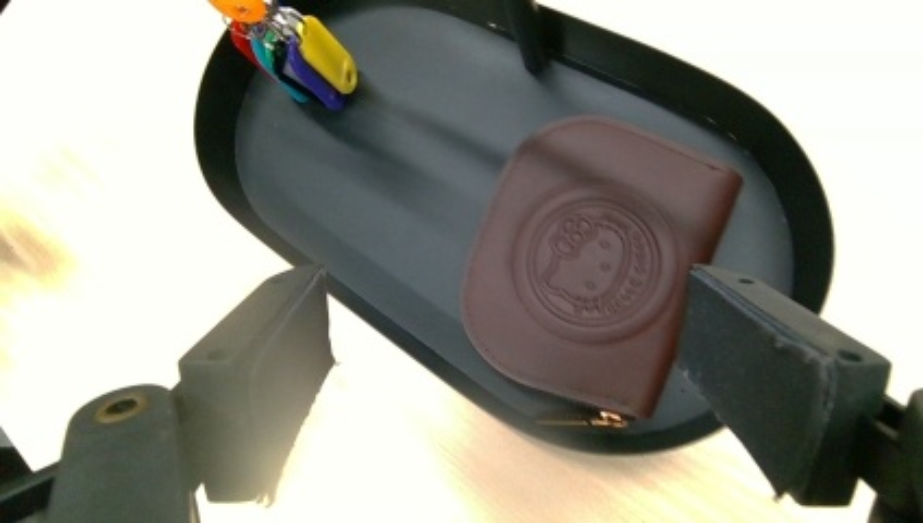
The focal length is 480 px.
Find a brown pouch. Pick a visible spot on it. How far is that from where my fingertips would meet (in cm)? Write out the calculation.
Where the fingertips would meet: pixel (498, 288), depth ~ 11.2 cm
Brown pouch: pixel (612, 203), depth ~ 17.9 cm
Forward = object depth - fingertip depth = 17.9 - 11.2 = 6.7 cm
Right of the fingertips ~ 4.9 cm
Down from the fingertips ~ -2.8 cm
Total distance = sqrt(forward**2 + right**2 + down**2) = sqrt(6.7**2 + 4.9**2 + (-2.8)**2) = 8.8 cm
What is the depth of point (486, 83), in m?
0.231
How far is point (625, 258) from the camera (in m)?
0.174
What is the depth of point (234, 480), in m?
0.069
